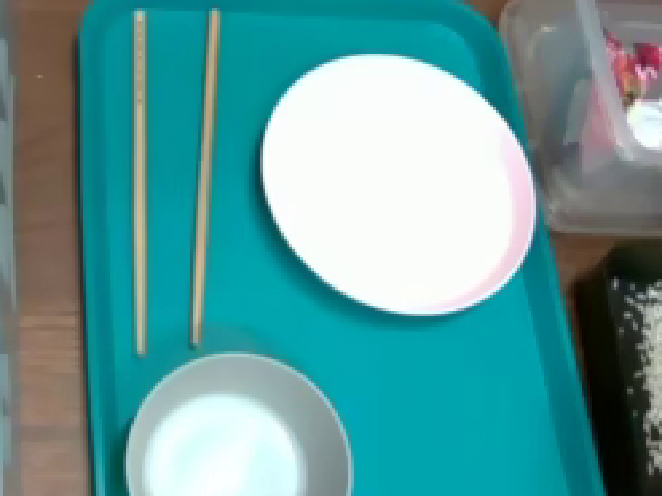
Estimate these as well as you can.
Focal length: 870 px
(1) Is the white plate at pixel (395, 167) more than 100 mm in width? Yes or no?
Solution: yes
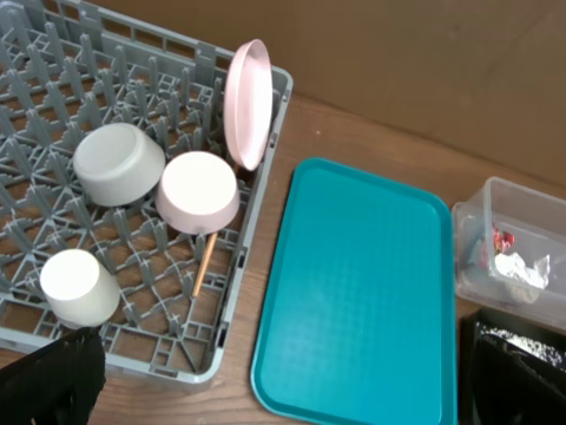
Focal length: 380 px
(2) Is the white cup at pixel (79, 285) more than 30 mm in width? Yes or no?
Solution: yes
